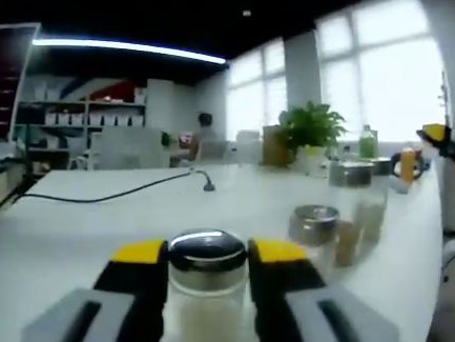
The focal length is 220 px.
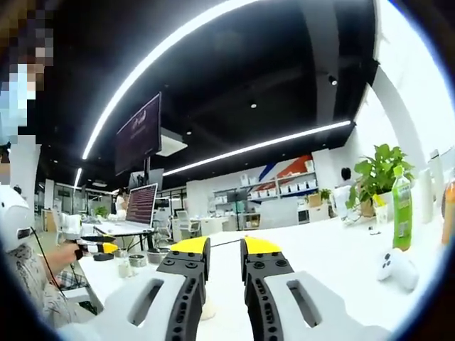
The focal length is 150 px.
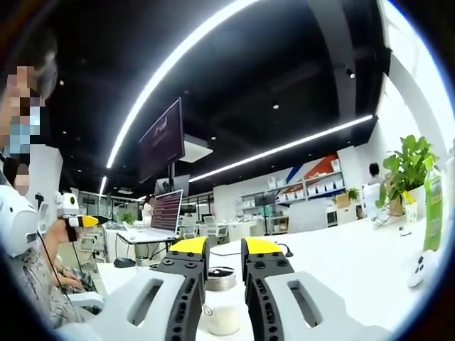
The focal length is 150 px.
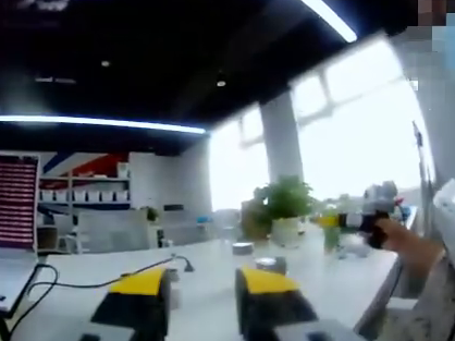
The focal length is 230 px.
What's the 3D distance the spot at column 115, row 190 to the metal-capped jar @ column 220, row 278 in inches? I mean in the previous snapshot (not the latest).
about 271.0 inches
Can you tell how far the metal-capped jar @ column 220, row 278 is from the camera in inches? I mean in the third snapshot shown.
about 6.1 inches
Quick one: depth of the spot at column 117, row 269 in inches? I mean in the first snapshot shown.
about 3.0 inches
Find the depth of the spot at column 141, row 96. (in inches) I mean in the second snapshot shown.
about 83.0 inches
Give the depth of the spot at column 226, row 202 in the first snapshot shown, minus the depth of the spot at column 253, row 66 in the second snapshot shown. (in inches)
-53.2 inches
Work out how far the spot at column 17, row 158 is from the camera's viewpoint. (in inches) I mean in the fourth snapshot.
about 13.9 inches
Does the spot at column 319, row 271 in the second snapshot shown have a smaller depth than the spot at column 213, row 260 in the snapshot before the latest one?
yes
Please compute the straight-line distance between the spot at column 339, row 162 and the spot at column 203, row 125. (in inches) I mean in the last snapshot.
about 119.6 inches
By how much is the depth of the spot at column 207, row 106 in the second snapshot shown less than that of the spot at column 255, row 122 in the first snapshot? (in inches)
48.5 inches
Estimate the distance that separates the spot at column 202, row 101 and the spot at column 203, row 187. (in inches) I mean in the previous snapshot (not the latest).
about 170.9 inches
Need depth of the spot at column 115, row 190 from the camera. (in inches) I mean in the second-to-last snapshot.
about 200.5 inches
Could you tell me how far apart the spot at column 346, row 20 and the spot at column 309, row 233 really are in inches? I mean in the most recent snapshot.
about 96.3 inches
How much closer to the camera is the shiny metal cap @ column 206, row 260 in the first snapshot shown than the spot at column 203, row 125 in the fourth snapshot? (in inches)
184.9 inches
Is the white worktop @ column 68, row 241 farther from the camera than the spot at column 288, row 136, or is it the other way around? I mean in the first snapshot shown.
the spot at column 288, row 136
